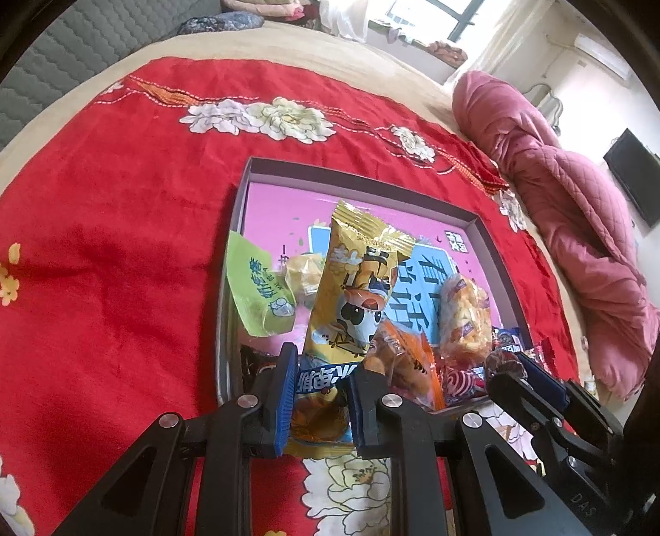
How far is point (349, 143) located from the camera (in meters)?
0.33

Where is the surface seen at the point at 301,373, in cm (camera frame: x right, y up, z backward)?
(-1.1, -4.3, -10.0)

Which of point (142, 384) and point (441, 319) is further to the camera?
point (441, 319)

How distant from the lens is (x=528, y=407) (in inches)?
3.61

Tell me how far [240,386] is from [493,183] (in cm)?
55.4

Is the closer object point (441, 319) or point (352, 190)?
point (441, 319)

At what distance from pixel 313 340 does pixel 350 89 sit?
0.55 meters

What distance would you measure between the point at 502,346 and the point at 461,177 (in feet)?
1.05

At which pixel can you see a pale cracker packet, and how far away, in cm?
(464, 320), 19.7 cm

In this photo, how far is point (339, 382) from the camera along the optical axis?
0.10 meters

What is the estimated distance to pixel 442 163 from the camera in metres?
0.42

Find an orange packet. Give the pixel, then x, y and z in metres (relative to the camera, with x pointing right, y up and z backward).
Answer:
[409, 362], at (0.046, -0.054, -0.140)

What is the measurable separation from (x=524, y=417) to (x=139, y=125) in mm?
436

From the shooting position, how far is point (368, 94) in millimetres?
498

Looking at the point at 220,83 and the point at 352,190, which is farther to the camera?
the point at 220,83

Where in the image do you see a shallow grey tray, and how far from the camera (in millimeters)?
[362, 184], 262 millimeters

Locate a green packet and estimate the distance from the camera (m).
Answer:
(256, 290), 0.153 m

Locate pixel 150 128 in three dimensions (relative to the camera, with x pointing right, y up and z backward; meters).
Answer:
(-0.211, 0.170, -0.225)

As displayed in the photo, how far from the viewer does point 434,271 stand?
260 millimetres

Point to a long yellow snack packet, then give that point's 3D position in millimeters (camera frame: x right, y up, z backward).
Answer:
(354, 298), at (9, -12, -100)

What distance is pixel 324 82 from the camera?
438mm

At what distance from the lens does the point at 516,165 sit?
0.59m
